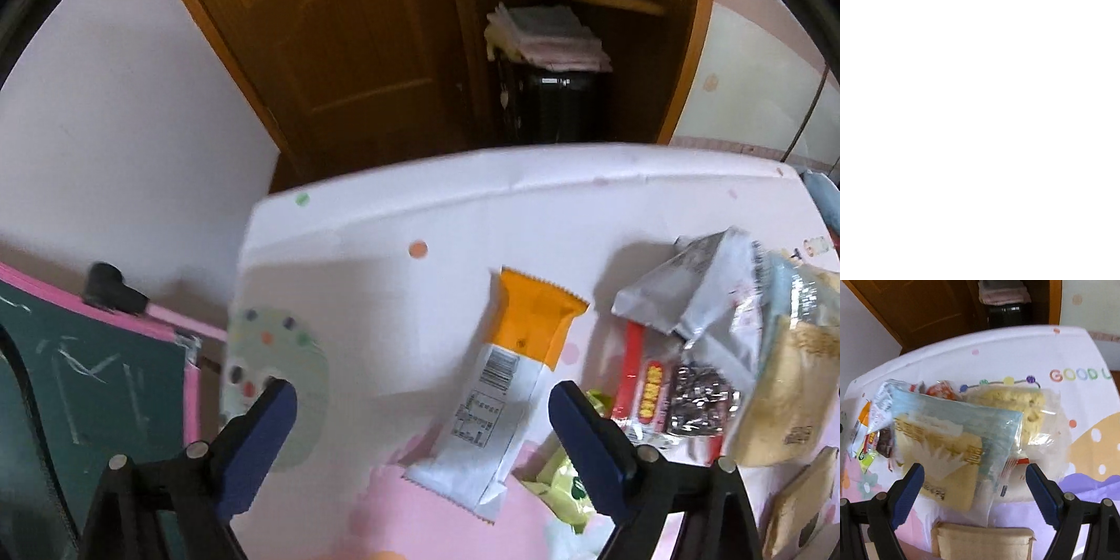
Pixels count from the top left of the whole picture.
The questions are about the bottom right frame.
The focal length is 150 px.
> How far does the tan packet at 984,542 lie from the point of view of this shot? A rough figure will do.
13cm
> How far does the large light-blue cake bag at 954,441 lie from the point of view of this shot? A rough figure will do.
13cm
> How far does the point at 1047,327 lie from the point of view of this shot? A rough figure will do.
22cm
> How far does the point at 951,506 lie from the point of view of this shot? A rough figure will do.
15cm
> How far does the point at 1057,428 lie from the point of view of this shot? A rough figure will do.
16cm
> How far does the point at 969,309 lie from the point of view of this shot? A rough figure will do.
104cm
